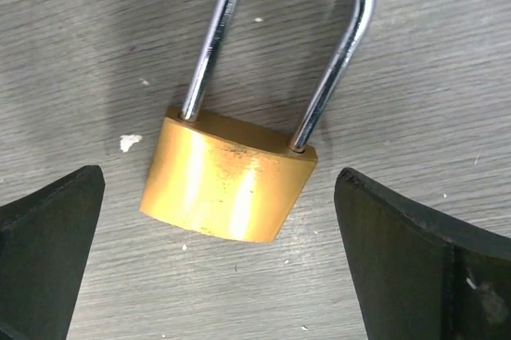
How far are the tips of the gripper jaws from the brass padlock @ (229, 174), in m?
0.010 metres away.

